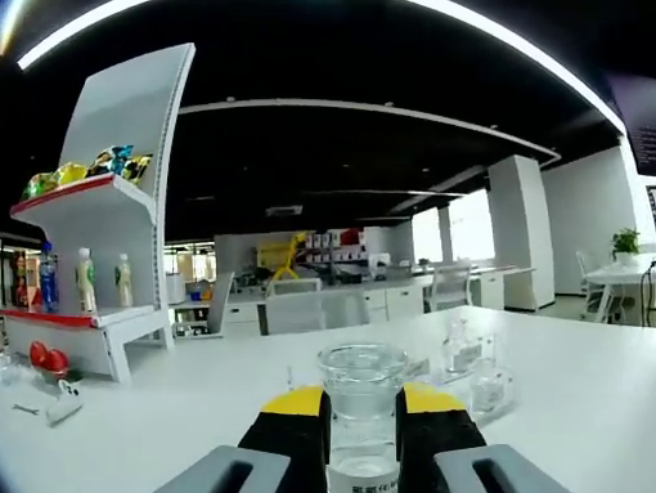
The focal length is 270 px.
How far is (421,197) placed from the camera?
5462 millimetres

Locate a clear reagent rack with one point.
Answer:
(475, 375)

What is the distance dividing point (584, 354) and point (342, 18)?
249.3cm

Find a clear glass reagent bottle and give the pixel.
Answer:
[362, 444]

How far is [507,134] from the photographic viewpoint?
2.991 meters

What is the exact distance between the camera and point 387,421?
0.290 ft

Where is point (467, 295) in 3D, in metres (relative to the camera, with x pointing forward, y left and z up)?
(2.547, -1.450, -0.513)

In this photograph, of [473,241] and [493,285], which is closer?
[493,285]

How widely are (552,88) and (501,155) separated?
72.63 inches

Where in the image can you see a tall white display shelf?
[108,197]

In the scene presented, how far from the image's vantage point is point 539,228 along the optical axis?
335.1 centimetres

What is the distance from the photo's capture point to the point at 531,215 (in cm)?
334.6

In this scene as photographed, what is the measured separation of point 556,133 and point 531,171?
87.3 centimetres

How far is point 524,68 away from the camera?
182.5 centimetres

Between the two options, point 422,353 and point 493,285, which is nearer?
point 422,353

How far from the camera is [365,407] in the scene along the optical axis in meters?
0.088

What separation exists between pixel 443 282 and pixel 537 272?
7.083 ft

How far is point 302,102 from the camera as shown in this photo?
2577 mm

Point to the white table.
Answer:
[173,442]

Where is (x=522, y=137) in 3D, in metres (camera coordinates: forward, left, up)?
(3.061, -2.855, 1.687)

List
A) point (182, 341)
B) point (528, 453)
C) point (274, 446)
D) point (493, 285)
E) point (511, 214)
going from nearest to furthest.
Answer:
point (274, 446)
point (528, 453)
point (182, 341)
point (493, 285)
point (511, 214)
